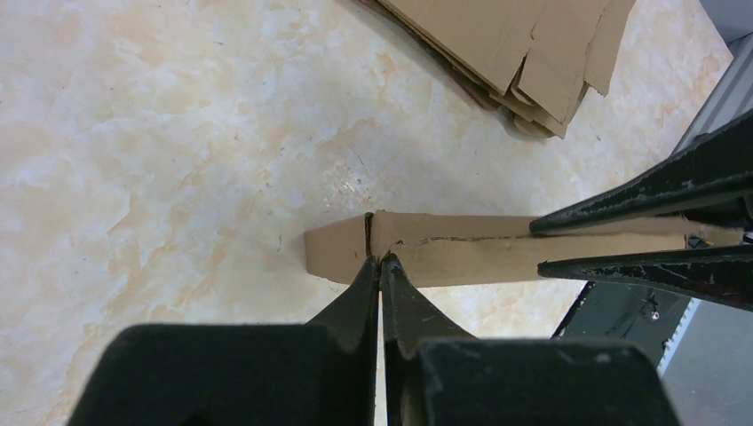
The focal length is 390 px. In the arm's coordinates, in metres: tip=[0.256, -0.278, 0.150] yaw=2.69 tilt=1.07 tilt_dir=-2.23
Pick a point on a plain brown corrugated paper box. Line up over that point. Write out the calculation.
Plain brown corrugated paper box: at (455, 250)
Going straight down, the gripper lands at: (343, 266)
Offset right in the image ≈ 0.031 m
Offset up in the image ≈ 0.005 m
Image right, in the arm's axes = (cos(yaw), sin(yaw)) = (cos(2.69), sin(2.69)) = (-0.900, 0.436)
Image up, in the arm's axes = (-sin(yaw), cos(yaw)) = (-0.436, -0.900)
Move = offset right * image right + offset up * image up = 0.031 * (-0.900, 0.436) + 0.005 * (-0.436, -0.900) = (-0.030, 0.009) m
Target = tip + move = (0.256, -0.278) + (-0.030, 0.009) = (0.226, -0.269) m
Length of the move = sqrt((-0.030)^2 + 0.009^2) = 0.031 m
Already lined up (within 0.02 m)? 0.031 >= 0.02, so no
